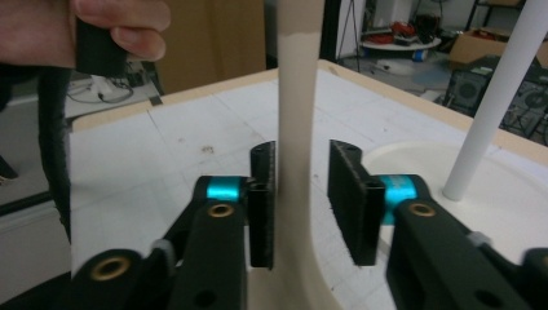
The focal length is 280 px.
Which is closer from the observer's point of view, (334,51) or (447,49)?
(334,51)

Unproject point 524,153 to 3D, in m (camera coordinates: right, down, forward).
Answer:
(0.330, -0.002, 0.368)

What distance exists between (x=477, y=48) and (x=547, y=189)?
8.361 ft

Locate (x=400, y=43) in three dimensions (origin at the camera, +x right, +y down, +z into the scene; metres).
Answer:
(1.202, -1.060, 2.657)

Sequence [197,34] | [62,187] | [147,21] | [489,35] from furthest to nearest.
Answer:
[489,35] → [197,34] → [62,187] → [147,21]

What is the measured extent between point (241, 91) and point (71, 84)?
2294 millimetres

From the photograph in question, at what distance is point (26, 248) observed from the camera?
1.078m

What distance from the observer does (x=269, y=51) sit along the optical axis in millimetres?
2408

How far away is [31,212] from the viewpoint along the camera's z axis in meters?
1.234

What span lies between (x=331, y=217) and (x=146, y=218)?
193 millimetres

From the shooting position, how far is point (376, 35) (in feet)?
8.746

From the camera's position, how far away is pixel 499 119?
0.232 m

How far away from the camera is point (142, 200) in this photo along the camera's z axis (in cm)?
31.6

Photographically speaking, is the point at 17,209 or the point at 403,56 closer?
the point at 17,209

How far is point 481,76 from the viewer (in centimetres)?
138.5

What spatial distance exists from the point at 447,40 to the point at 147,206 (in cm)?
340.6

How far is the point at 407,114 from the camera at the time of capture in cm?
46.0

